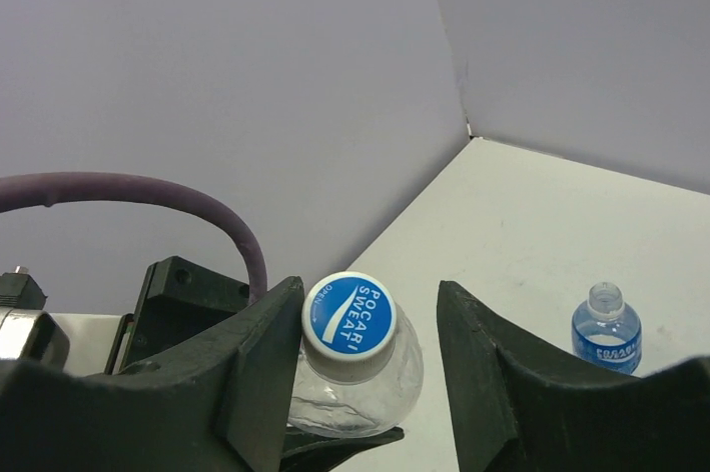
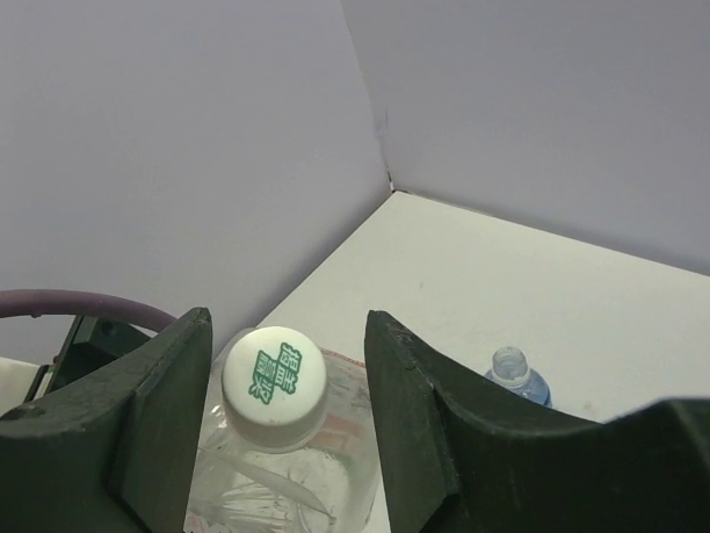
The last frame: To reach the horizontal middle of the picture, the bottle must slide left.
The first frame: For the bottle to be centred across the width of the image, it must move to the left.
